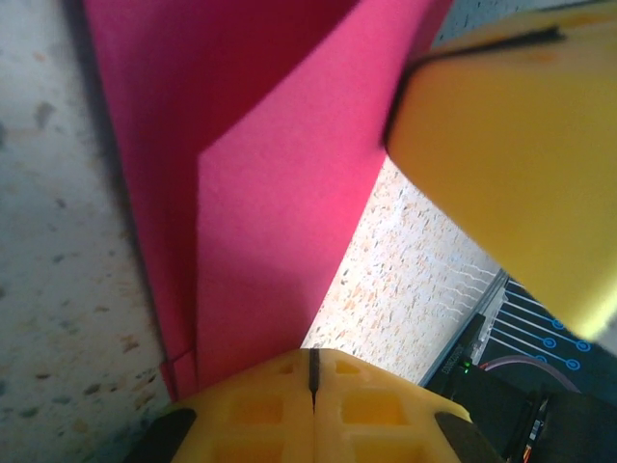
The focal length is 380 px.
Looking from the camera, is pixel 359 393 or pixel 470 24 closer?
pixel 359 393

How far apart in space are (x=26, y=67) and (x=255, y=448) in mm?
56

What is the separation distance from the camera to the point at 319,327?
10.1cm

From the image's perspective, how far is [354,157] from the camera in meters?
0.061

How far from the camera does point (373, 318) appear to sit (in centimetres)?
13.5

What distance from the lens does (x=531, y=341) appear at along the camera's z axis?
1.946 ft

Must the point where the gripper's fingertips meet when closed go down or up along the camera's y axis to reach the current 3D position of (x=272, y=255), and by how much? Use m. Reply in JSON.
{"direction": "up", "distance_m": 0.030}

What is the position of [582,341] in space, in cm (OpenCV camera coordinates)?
(40.9, 16.5, 55.4)

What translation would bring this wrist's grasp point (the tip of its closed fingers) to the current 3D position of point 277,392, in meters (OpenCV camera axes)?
(-0.007, -0.005, -0.024)

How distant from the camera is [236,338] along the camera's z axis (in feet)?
0.221

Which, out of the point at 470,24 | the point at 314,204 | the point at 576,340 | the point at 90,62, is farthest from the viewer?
the point at 576,340

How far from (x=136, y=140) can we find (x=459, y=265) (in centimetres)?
22.1

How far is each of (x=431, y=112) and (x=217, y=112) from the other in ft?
0.096

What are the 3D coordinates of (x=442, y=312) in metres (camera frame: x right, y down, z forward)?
(0.085, 0.052, 0.239)

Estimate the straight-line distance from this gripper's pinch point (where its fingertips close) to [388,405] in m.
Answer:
0.028

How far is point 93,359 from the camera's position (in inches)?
1.95

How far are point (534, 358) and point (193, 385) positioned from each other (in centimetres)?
67.2

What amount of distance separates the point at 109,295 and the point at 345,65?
4.2cm

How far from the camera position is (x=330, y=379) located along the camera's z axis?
0.239ft

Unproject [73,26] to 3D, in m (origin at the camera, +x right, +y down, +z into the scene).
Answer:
(-0.022, -0.019, 0.035)

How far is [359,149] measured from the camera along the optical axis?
0.060 m

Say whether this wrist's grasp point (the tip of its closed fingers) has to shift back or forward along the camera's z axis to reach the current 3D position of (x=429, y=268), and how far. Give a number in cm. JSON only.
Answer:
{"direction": "forward", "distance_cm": 8.0}

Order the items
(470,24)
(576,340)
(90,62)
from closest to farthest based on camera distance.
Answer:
1. (90,62)
2. (470,24)
3. (576,340)

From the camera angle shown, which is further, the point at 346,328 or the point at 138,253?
the point at 346,328

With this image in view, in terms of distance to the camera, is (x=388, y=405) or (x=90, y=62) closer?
(x=90, y=62)

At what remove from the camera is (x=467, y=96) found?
0.158 ft
